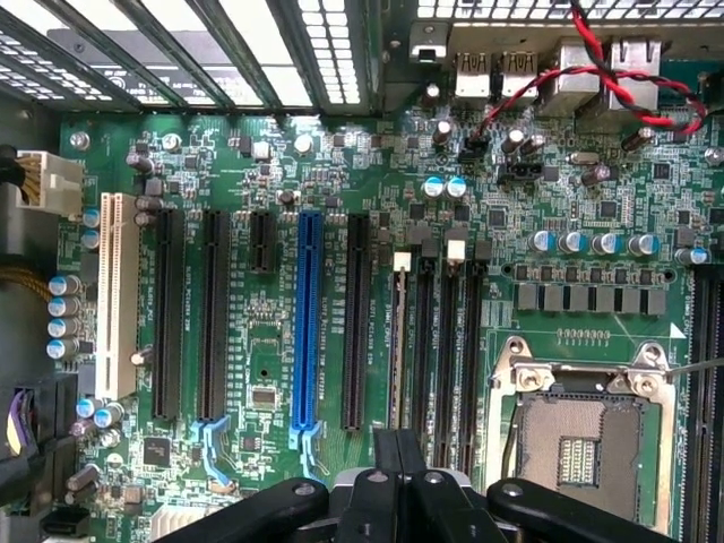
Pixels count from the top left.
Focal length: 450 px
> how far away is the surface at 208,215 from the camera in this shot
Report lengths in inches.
7.2 inches
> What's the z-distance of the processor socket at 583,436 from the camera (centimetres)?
18.5 centimetres
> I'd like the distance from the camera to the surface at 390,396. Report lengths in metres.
0.190 metres
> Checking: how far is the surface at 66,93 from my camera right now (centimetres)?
17.7 centimetres
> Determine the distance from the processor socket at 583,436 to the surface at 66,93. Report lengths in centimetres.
25.4 centimetres
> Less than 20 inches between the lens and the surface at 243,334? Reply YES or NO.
YES
